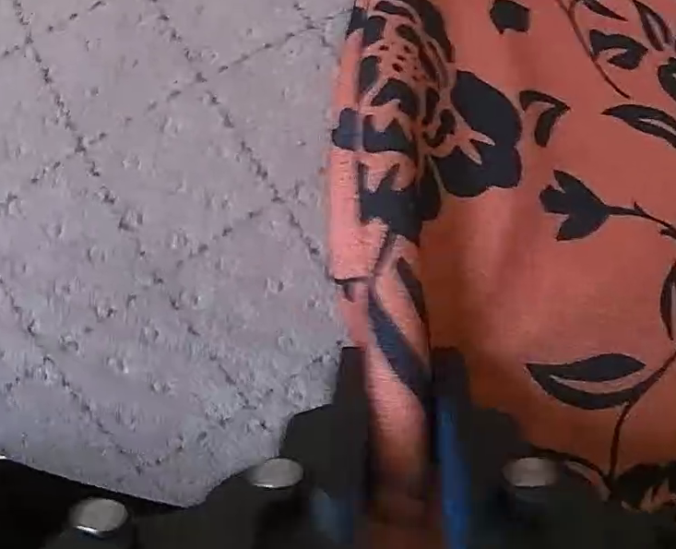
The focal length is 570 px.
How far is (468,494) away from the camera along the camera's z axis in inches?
3.01

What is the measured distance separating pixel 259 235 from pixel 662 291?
4.68 inches

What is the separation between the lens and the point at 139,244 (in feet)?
0.40

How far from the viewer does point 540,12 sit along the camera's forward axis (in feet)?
0.57

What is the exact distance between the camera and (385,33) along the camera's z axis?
14.5cm

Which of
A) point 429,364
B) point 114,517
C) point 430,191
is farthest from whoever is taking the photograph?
point 430,191

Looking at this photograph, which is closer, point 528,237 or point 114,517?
point 114,517

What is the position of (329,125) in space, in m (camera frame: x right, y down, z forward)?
(-0.002, -0.038, 0.142)

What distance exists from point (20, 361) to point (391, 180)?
0.09m

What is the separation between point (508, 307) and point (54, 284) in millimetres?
109

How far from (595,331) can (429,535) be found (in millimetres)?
72

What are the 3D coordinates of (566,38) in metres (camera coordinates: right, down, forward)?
(0.079, -0.082, 0.174)

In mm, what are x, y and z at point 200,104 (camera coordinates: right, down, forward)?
(-35, -41, 133)

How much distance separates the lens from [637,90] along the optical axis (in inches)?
6.96

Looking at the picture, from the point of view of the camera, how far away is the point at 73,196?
12.0 cm

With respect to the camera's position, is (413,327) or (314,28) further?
(314,28)

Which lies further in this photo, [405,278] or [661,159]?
[661,159]

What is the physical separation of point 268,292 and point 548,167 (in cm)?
8.7

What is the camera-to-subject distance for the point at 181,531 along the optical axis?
7.1 centimetres

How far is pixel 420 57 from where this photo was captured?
0.15 meters

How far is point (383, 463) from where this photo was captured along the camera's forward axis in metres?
0.11

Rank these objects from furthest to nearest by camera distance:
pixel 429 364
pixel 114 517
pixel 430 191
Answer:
pixel 430 191
pixel 429 364
pixel 114 517

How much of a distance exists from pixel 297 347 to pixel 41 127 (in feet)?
0.27
